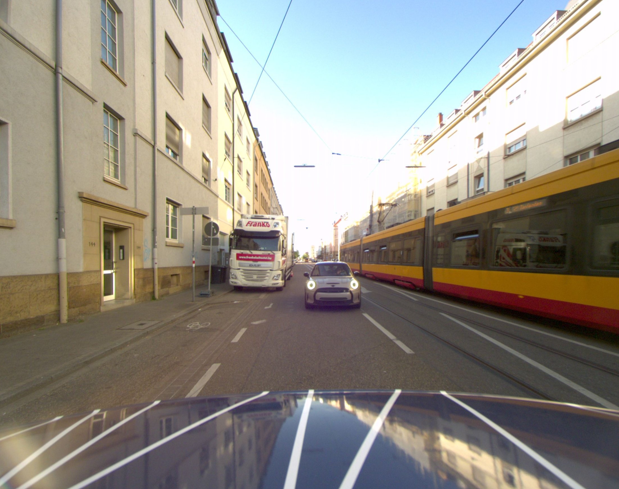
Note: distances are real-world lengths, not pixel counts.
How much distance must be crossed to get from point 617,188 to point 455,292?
4.66 metres

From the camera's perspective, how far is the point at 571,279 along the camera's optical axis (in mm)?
4656

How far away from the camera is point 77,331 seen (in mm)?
5466

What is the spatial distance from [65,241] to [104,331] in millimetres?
2236

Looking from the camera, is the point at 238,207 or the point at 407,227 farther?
the point at 238,207

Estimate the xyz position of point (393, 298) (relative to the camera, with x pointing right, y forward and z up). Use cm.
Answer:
(339, 1019, -221)

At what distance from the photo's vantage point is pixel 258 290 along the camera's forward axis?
13.5 metres

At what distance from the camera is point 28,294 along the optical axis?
4925mm

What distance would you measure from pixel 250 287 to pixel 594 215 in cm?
1050

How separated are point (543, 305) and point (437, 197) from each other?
2531 centimetres

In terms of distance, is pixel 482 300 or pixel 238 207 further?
pixel 238 207

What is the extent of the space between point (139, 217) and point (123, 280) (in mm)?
2012

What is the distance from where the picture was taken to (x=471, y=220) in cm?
752

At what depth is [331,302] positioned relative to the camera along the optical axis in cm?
701

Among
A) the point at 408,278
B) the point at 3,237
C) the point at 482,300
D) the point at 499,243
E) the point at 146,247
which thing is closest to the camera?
the point at 3,237

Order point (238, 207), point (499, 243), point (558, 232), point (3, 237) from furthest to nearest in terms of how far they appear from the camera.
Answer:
1. point (238, 207)
2. point (558, 232)
3. point (499, 243)
4. point (3, 237)

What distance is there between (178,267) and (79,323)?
515cm

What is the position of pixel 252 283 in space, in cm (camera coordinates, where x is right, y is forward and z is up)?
(-257, 1156, -180)

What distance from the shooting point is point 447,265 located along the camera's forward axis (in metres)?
8.74

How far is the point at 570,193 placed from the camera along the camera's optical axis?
481cm

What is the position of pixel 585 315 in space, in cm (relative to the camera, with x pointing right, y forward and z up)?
(484, 438, -125)

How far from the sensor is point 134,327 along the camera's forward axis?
5.92 metres
